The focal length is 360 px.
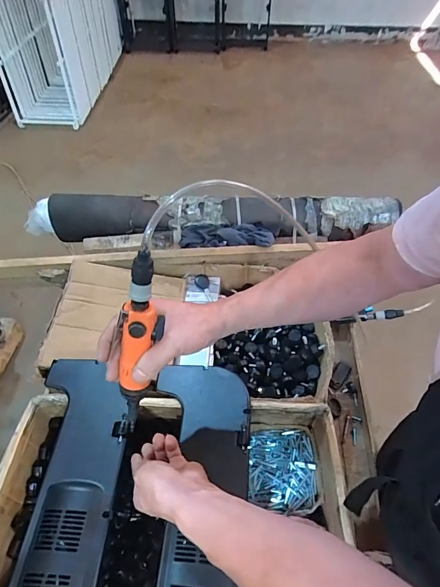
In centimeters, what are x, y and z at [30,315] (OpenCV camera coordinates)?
(-90.6, 10.5, 174.2)

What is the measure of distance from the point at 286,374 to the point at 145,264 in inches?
18.19

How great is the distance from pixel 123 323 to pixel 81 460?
10.54 inches

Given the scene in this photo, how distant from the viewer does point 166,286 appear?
0.835 meters

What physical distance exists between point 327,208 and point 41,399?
2.505 feet

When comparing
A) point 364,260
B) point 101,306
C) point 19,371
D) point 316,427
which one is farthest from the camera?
point 19,371

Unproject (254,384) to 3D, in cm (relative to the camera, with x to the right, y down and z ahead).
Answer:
(7.0, 18.6, 74.3)

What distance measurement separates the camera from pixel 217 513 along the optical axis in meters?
0.400

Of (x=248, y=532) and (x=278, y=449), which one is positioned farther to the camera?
(x=278, y=449)

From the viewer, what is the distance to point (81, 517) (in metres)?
0.498

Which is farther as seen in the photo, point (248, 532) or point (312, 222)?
point (312, 222)

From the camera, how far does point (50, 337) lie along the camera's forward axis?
73.6 cm

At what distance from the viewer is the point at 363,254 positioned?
1.525 feet

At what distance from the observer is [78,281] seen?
0.814 metres

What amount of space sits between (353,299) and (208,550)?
33.5cm

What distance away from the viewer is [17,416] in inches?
58.37

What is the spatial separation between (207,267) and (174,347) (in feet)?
1.518

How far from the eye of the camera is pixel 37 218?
3.173 ft

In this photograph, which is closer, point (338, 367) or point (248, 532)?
point (248, 532)

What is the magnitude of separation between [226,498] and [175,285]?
49.7 cm

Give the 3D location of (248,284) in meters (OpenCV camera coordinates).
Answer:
(0.071, -0.022, 0.895)

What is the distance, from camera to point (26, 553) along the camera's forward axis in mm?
476

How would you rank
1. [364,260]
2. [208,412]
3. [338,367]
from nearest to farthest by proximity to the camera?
[364,260], [208,412], [338,367]
